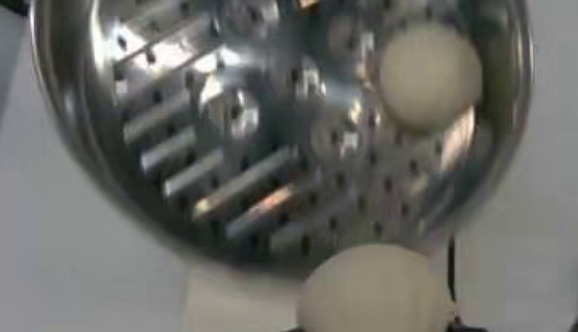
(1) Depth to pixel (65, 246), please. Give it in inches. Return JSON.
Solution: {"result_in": 19.7}
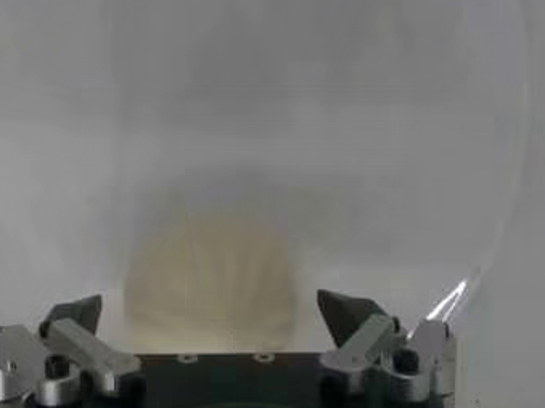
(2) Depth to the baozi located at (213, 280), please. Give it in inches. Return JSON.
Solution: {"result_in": 9.9}
